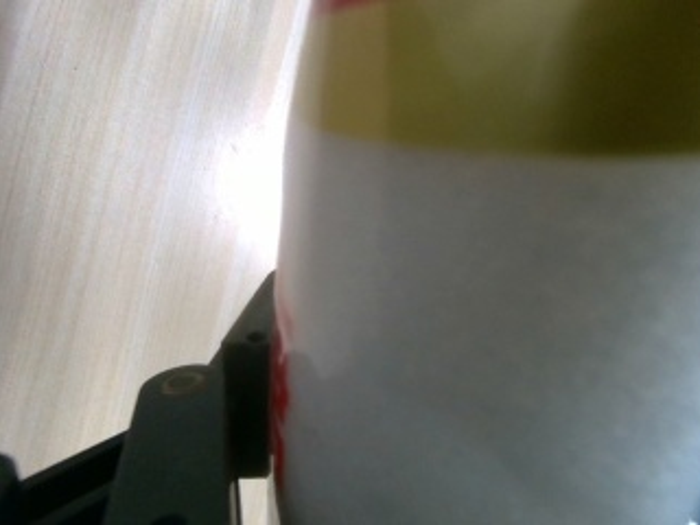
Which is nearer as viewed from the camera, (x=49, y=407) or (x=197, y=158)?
(x=49, y=407)

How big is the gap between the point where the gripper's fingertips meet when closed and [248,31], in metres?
0.161

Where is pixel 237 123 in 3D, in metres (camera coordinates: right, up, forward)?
(-0.050, 0.063, 0.220)

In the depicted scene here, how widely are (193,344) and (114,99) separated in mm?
115

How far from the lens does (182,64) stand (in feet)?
0.600

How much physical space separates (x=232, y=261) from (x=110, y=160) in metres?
0.087

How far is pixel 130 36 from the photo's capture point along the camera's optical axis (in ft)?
0.526

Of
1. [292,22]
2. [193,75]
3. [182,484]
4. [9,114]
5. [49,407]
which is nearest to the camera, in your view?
[182,484]

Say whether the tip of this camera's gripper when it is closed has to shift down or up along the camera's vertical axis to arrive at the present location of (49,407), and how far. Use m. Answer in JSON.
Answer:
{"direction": "down", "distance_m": 0.042}

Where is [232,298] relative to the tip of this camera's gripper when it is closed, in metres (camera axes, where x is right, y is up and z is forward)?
(-0.078, -0.012, 0.139)

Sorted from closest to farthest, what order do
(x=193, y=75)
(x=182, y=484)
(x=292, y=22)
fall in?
(x=182, y=484) → (x=193, y=75) → (x=292, y=22)

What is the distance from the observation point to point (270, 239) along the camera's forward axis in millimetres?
269

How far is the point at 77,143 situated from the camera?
0.153 m

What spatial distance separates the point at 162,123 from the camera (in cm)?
18.1

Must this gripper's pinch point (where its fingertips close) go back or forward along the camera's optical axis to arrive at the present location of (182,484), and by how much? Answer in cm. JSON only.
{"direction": "back", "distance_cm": 5.7}

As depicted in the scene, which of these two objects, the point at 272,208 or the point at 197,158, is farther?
the point at 272,208

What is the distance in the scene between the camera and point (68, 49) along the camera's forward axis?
14.4 centimetres

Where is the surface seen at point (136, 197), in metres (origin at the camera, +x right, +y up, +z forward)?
(-0.077, 0.023, 0.179)

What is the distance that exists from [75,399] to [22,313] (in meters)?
0.041

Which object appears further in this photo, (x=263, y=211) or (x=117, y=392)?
(x=263, y=211)

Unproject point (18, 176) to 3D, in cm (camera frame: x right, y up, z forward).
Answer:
(-9.2, 2.4, 14.0)

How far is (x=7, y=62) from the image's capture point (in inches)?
5.15

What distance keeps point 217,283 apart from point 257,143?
71mm

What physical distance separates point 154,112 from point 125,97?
1.3 cm

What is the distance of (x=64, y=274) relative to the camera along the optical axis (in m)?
0.160

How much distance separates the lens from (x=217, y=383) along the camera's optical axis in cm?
7.3

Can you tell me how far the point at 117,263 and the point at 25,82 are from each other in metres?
0.065
